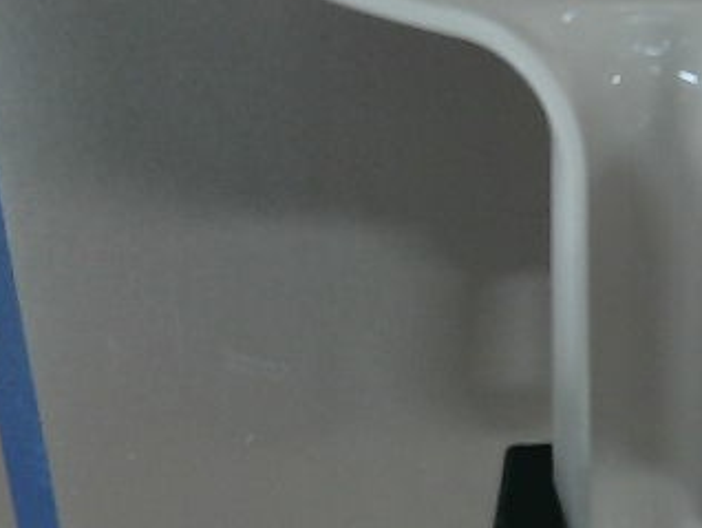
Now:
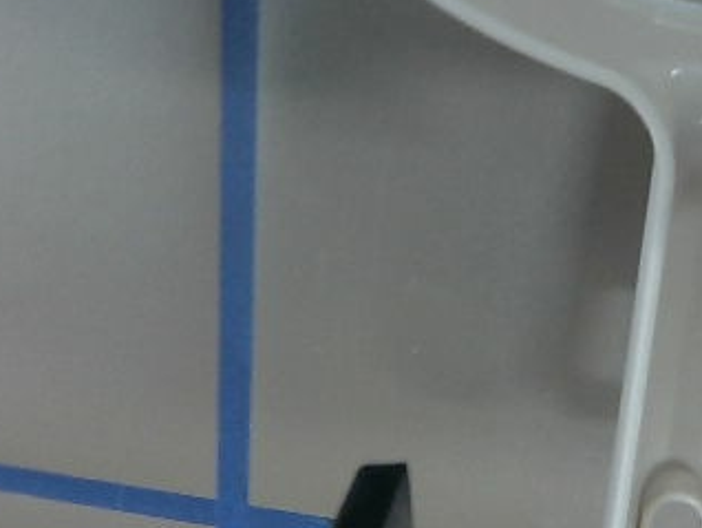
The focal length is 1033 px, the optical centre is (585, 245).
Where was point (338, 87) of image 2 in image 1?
[95, 132]
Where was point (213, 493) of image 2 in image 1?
out of view
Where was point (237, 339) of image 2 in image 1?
[29, 459]
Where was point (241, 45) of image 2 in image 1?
out of view
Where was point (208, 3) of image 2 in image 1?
out of view
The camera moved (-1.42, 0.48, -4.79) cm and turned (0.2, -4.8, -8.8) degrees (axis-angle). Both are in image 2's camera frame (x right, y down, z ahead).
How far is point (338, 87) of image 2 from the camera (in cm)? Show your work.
In image 1: (95, 132)
Lens distortion: small
Without the rotation = (95, 132) rotated by (-0.2, 4.8, 8.8) degrees = (219, 75)
Shift in x = 219 - 338 = -119 px
Pixels from centre = 219 - 585 = -366 px
Depth = (focal length * move right - pixels from centre * move ahead) / shift = (1033 * (-1.42) - (-366) * (-4.79)) / (-119) = (-1466.86 - 1753.14) / (-119) = -3220 / (-119) = 27.1 cm
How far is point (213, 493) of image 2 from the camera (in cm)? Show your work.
In image 1: out of view, so can't triangulate
Depth by eye ~ 31.2 cm
